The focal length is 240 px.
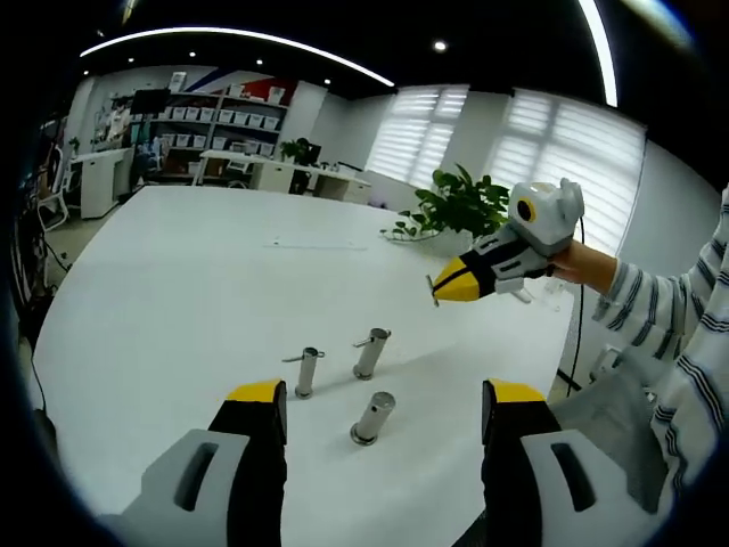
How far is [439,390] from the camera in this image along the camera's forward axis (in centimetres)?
28.7

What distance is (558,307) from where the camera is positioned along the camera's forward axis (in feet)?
3.06

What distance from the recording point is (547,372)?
401mm

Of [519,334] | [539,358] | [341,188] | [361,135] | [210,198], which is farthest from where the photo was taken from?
[361,135]

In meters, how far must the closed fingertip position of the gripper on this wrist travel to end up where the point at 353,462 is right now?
0.12

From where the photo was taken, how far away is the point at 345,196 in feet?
10.55

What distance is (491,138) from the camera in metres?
2.33

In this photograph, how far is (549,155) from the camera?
1.84m

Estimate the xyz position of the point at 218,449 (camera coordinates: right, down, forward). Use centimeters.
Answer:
(-5.1, 5.3, 4.8)

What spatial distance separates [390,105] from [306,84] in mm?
2019

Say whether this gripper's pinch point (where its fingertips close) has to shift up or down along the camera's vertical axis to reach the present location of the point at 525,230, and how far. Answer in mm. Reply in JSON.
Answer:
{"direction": "up", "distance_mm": 111}

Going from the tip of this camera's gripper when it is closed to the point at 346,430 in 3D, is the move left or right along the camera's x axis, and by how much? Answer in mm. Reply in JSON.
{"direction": "left", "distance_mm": 37}

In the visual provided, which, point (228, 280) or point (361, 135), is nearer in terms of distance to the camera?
point (228, 280)

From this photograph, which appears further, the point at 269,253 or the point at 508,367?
the point at 269,253

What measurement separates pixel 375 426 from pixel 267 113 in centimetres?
539.9

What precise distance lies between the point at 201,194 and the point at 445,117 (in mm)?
3332

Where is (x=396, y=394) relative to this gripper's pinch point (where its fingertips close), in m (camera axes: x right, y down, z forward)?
(0.015, 0.078, 0.146)

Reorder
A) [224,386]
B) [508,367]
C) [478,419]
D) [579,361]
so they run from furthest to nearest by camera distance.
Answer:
[579,361] > [508,367] > [478,419] > [224,386]

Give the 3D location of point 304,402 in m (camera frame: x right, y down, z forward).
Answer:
(-0.076, 0.124, 0.211)

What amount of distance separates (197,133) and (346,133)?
323.2 cm

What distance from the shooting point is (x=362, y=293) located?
17.68 inches

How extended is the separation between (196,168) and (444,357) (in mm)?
5224

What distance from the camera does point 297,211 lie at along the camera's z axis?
2.657 feet

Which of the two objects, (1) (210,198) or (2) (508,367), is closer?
(2) (508,367)

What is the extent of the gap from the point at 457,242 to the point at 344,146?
190.03 inches

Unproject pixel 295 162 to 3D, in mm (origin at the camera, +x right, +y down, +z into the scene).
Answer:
(-1224, -1665, 3028)

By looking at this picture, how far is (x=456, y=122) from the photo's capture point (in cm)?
270.2
